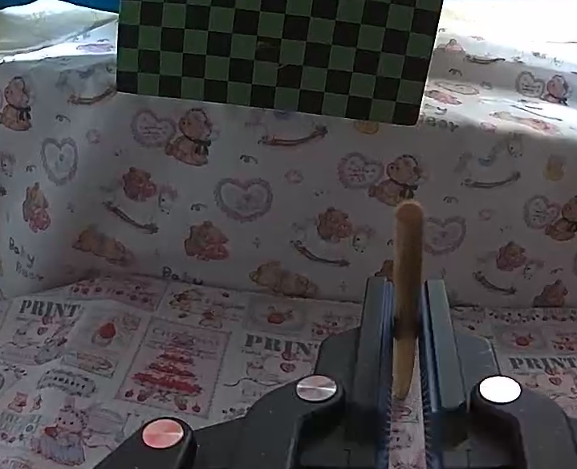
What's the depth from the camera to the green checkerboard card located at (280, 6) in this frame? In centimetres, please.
23.3
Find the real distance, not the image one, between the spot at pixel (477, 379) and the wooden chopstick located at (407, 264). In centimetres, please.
3.2
